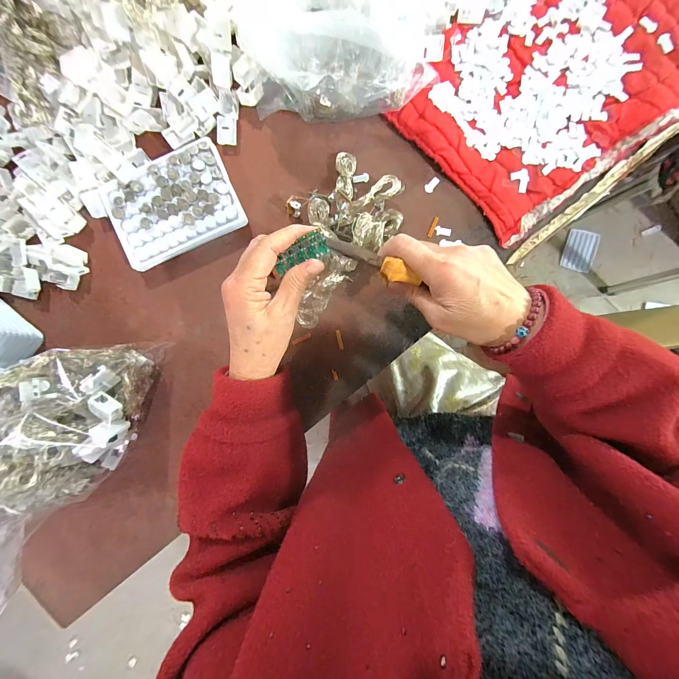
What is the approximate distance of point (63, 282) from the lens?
333 millimetres

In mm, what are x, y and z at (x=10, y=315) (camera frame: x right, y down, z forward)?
(-360, -26, 335)

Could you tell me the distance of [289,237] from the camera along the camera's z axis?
0.241 meters

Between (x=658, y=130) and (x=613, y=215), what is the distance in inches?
35.65

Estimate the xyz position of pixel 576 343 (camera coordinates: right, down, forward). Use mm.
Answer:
(170, 3, 219)

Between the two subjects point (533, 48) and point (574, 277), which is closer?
point (533, 48)

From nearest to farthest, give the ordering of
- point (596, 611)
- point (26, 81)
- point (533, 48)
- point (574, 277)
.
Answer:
point (596, 611)
point (26, 81)
point (533, 48)
point (574, 277)

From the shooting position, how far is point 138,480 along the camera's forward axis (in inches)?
13.57

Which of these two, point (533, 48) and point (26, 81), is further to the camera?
point (533, 48)

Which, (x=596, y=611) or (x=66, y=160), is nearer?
(x=596, y=611)

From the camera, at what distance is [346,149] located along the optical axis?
33.2 centimetres

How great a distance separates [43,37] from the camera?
27.5 centimetres

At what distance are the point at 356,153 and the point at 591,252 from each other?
1.073 metres

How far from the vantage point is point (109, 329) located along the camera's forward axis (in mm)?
336

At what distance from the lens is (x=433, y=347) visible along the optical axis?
18.56 inches

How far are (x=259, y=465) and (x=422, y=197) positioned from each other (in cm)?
31.4

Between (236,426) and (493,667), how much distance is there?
0.215 m

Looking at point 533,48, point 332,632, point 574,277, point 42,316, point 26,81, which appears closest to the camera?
point 332,632

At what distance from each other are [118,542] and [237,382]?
27.5 centimetres

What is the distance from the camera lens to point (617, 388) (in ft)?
0.715

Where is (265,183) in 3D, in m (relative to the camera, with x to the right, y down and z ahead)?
(-0.081, -0.170, 0.334)

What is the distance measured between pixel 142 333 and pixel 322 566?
0.291 meters

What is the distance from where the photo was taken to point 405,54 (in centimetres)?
30.9
